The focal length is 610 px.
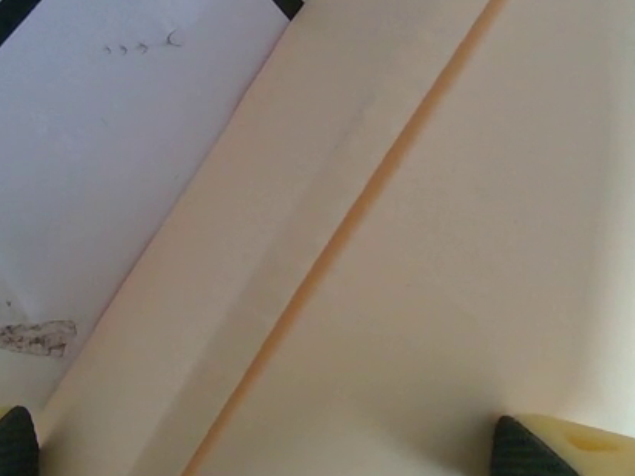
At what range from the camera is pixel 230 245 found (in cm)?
8.1

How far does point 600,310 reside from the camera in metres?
0.105

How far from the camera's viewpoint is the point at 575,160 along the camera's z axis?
0.307ft

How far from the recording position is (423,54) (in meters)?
0.076

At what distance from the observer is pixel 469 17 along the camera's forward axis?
7.7cm

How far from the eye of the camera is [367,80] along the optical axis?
76 millimetres

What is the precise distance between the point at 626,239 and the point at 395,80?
2.12 inches

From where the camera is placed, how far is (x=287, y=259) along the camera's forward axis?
0.244 feet

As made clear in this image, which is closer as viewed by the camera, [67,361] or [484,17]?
[484,17]

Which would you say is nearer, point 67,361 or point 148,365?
point 148,365

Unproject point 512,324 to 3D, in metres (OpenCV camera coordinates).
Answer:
(0.029, 0.013, 0.094)

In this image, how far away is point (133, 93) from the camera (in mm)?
94

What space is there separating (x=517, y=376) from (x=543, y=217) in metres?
0.025

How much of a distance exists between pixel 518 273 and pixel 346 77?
39 millimetres

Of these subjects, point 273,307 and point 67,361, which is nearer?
point 273,307

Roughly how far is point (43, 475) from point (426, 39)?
0.082m

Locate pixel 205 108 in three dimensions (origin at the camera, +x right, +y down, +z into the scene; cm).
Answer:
(-1.9, -2.2, 10.0)

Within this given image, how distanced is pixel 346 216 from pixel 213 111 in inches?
1.46

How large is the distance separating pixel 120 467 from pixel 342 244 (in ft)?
0.126

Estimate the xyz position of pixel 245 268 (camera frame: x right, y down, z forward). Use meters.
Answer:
(-0.009, 0.004, 0.075)

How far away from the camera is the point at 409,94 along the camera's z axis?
0.250 feet
